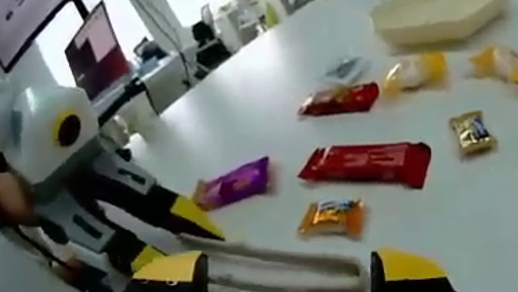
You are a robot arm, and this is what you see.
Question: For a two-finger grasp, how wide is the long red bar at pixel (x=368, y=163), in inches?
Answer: About 1.1 in

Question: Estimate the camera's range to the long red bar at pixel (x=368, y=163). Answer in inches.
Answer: About 7.6 in

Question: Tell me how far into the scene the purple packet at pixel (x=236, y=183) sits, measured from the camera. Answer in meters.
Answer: About 0.246 m

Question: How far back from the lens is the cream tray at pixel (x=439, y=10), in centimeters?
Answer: About 37.8 cm

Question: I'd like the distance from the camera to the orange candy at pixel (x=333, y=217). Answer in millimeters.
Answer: About 173 mm

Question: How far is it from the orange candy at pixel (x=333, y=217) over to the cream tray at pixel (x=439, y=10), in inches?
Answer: About 14.3 in

